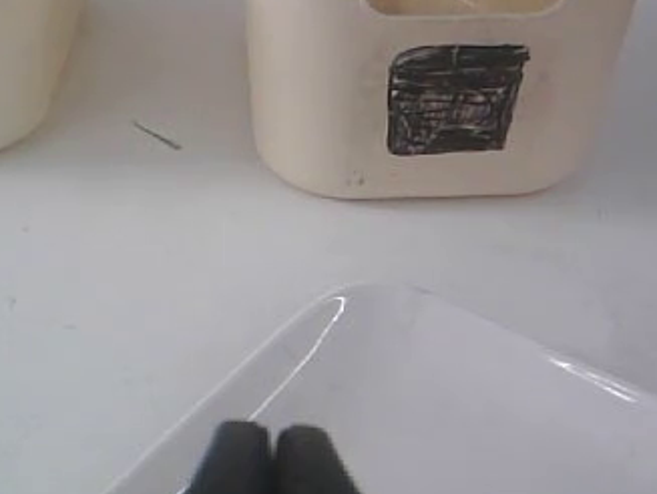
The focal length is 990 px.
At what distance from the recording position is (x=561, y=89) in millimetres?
417

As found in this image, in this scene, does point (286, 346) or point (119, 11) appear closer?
point (286, 346)

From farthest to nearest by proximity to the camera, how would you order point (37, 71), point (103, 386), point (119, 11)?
point (119, 11) → point (37, 71) → point (103, 386)

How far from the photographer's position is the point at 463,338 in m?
0.385

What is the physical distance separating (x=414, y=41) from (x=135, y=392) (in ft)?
0.569

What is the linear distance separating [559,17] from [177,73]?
24.1 centimetres

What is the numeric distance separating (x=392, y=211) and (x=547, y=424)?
135mm

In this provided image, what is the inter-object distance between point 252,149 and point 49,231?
0.369 ft

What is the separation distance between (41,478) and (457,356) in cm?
15.7

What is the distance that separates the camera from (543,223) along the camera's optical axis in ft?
1.476

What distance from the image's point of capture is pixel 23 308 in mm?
391

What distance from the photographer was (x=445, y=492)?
32.7 centimetres

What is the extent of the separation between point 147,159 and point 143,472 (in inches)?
7.71

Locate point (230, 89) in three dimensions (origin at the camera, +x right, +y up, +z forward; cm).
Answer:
(-5.4, 8.7, 54.1)

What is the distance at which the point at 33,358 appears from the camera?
0.369 m

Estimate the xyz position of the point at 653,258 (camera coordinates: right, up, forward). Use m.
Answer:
(0.138, -0.005, 0.433)

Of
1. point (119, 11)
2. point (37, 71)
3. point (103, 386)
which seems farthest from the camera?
point (119, 11)

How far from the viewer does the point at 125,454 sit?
33.4 cm

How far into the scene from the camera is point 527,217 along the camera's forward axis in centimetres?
45.4

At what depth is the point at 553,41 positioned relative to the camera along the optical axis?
0.397 metres

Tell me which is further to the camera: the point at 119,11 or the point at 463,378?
the point at 119,11

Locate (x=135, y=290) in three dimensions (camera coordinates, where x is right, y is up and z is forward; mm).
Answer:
(-79, -18, 403)

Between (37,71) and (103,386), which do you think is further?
(37,71)
